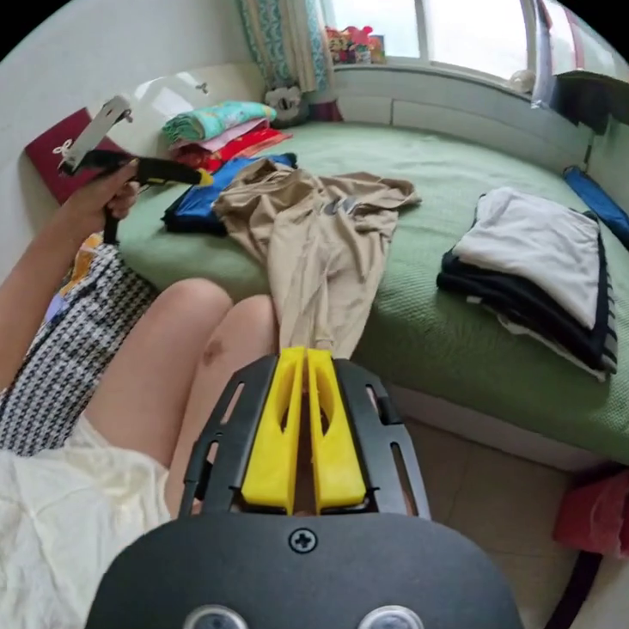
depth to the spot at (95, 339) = 0.670 m.
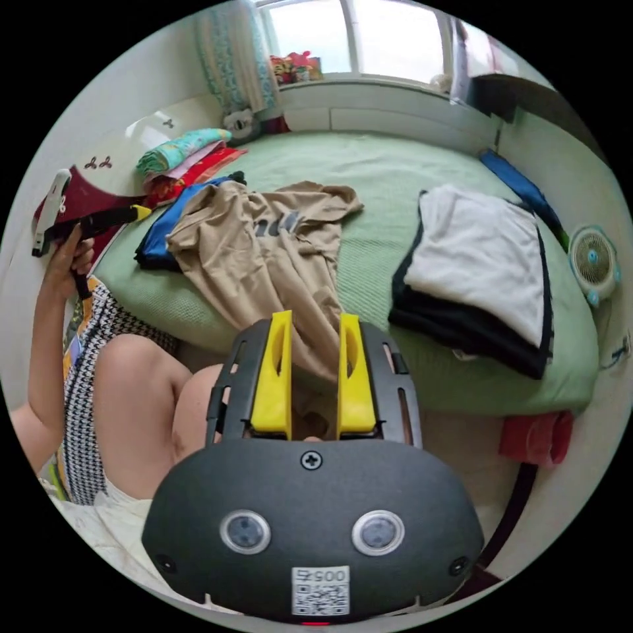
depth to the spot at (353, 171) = 0.554 m.
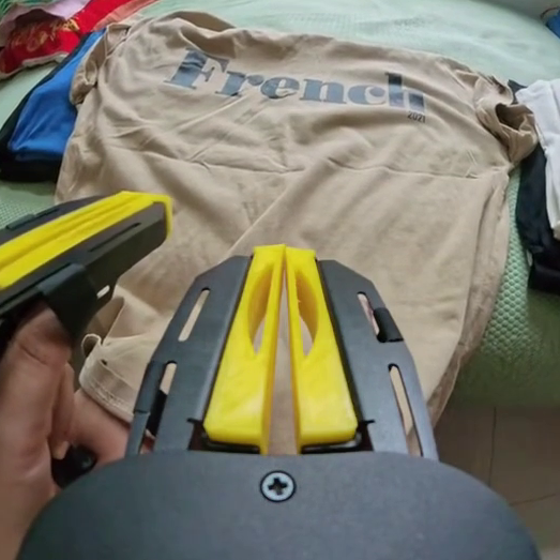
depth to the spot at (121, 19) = 0.688 m.
